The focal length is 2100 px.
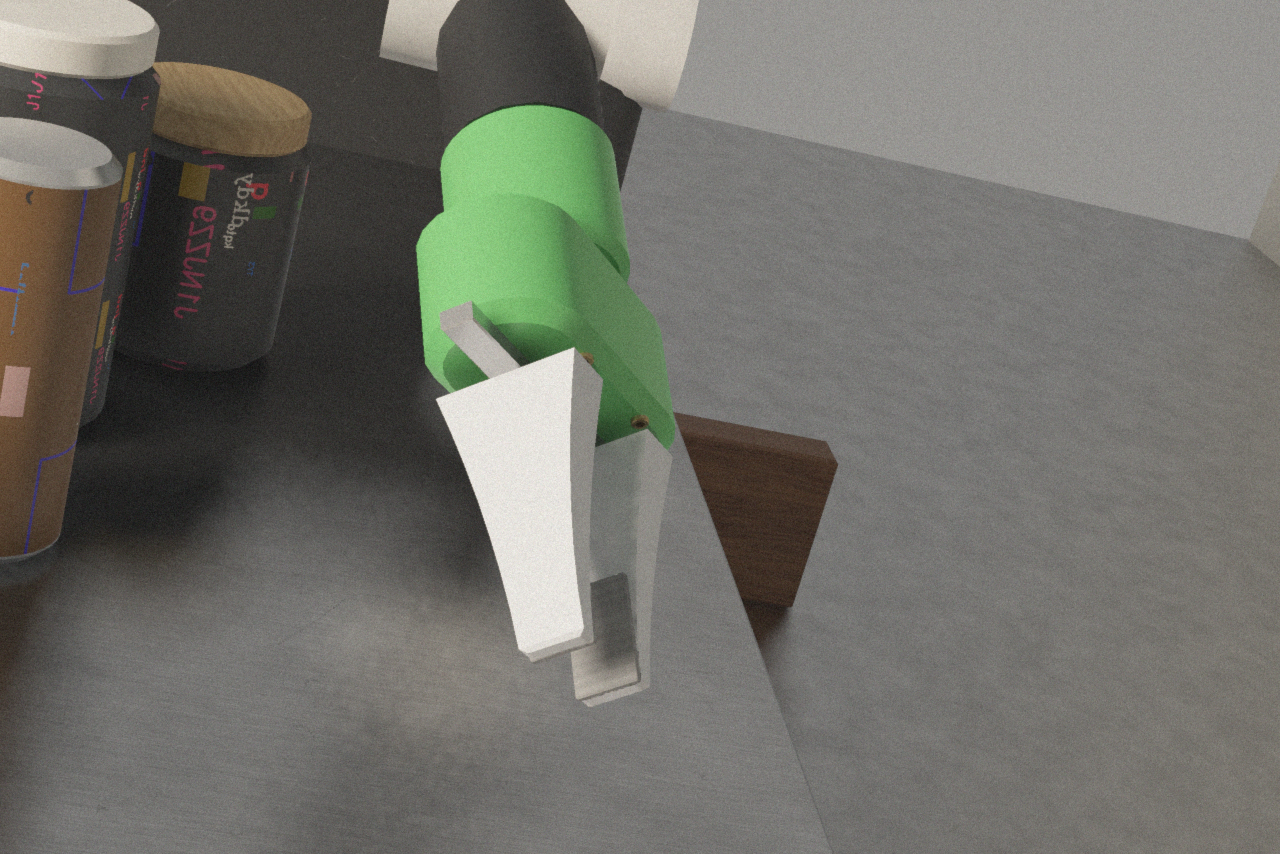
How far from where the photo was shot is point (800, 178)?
4993 mm

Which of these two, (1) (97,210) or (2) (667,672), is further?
(2) (667,672)

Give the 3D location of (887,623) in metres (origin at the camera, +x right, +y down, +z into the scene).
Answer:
(0.335, 0.266, 2.843)

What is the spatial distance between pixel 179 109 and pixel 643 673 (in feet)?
1.25

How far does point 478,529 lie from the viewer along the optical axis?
78.5 cm

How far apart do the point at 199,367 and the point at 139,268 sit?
1.88 inches

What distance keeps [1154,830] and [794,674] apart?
0.47 meters

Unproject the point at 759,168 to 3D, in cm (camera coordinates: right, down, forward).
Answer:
(28.3, -61.2, 498.0)

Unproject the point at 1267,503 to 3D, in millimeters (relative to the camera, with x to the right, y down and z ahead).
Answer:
(1105, 135, 3704)

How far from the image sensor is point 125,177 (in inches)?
28.75

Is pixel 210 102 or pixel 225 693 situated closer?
pixel 225 693

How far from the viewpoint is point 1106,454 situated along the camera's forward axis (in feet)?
12.21

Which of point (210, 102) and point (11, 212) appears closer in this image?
point (11, 212)

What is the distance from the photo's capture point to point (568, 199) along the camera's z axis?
1.856ft

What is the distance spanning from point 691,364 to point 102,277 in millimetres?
2952

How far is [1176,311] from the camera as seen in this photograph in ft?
15.62

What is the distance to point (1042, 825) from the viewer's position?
244.6cm

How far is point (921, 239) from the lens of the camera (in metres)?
4.76

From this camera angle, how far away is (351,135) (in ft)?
3.91

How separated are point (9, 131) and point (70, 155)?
2.3cm

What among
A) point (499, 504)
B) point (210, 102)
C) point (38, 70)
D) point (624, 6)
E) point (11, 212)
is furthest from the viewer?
point (624, 6)

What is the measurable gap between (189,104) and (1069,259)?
4.31 metres

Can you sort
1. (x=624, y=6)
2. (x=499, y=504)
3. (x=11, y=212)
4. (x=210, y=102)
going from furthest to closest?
(x=624, y=6) > (x=210, y=102) > (x=11, y=212) > (x=499, y=504)
